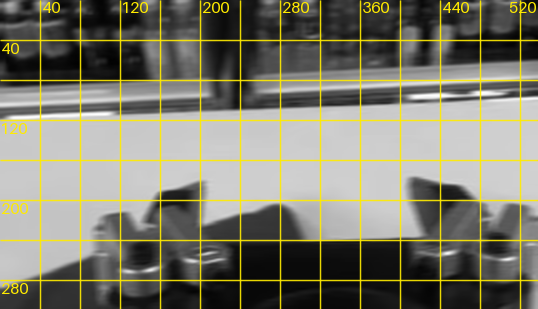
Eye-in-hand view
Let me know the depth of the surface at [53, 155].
approximately 13.8in

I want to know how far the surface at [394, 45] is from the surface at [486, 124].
approximately 34.3in

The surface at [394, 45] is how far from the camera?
approximately 46.3in

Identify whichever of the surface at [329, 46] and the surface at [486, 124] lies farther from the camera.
the surface at [329, 46]

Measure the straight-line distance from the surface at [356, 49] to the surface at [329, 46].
approximately 2.5in

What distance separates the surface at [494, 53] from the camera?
approximately 45.6in

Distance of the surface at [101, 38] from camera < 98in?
yes

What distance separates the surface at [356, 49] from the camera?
approximately 46.3in

